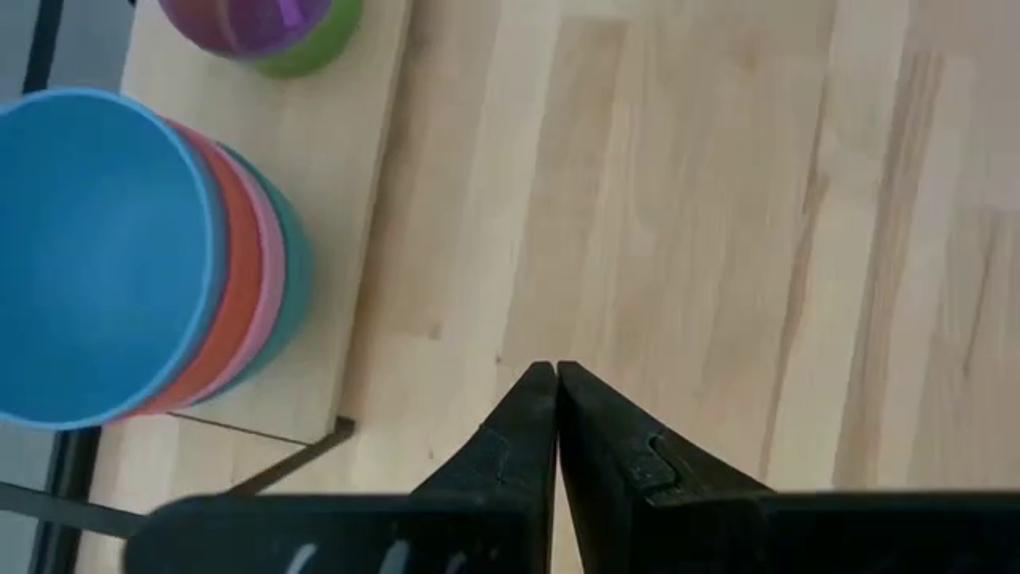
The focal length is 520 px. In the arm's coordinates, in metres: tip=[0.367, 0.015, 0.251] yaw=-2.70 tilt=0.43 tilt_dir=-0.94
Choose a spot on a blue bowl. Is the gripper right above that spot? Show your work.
Blue bowl: pixel (112, 209)
Going straight down, the gripper lands at: (562, 345)
Offset right in the picture ≈ -0.243 m
Offset up in the picture ≈ 0.077 m
Picture right, in the arm's axes = (cos(yaw), sin(yaw)) = (cos(-2.70), sin(-2.70)) = (-0.904, -0.427)
Picture up, in the arm's axes = (-sin(yaw), cos(yaw)) = (0.427, -0.904)
Move = offset right × picture right + offset up × picture up = -0.243 × (-0.904, -0.427) + 0.077 × (0.427, -0.904) = (0.253, 0.034) m
New position = tip + move = (0.367, 0.015) + (0.253, 0.034) = (0.620, 0.049) m
Length of the move = √(0.253² + 0.034²) = 0.255 m
Lined up (within 0.02 m)? 0.255 ≥ 0.02, so no
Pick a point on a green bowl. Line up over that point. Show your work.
Green bowl: pixel (313, 53)
Going straight down, the gripper lands at: (562, 345)
Offset right in the picture ≈ -0.158 m
Offset up in the picture ≈ 0.188 m
Picture right, in the arm's axes = (cos(yaw), sin(yaw)) = (cos(-2.70), sin(-2.70)) = (-0.904, -0.427)
Picture up, in the arm's axes = (-sin(yaw), cos(yaw)) = (0.427, -0.904)
Move = offset right × picture right + offset up × picture up = -0.158 × (-0.904, -0.427) + 0.188 × (0.427, -0.904) = (0.223, -0.102) m
New position = tip + move = (0.367, 0.015) + (0.223, -0.102) = (0.590, -0.087) m
Length of the move = √(0.223² + (-0.102)²) = 0.245 m
Lined up before the move (within 0.02 m)? 0.245 ≥ 0.02, so no
